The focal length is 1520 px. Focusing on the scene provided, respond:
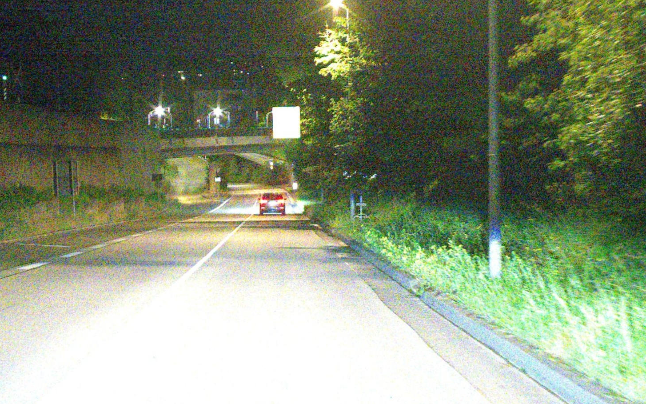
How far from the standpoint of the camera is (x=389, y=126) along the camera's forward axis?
44.4m

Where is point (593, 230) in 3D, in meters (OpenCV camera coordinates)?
(3.90, 0.40, 22.04)

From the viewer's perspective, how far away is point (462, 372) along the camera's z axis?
1308cm

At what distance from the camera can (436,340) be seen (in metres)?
16.2

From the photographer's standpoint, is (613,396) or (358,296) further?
(358,296)

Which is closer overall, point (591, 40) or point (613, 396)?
point (613, 396)

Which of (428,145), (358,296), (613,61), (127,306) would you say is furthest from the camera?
(428,145)

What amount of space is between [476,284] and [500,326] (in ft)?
10.7

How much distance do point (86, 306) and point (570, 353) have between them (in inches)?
364

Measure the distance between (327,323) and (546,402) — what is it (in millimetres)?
6963

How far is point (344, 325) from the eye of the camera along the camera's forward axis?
17784 millimetres

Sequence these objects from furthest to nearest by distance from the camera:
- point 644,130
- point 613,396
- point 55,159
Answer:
point 55,159, point 644,130, point 613,396

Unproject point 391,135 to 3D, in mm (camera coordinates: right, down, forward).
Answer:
(1978, -1908, 44261)

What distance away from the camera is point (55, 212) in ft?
212

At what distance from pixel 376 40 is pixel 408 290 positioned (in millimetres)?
24871

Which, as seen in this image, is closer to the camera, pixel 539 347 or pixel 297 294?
pixel 539 347

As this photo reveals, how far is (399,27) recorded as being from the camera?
127ft

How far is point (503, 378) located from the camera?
12.8 metres

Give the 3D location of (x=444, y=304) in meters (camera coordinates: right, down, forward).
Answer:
(1.62, 1.36, 20.30)

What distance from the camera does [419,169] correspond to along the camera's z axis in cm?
4411

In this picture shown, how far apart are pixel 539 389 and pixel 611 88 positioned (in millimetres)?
4299

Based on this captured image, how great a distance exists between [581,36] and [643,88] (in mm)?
3226

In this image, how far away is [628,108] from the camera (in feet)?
47.8
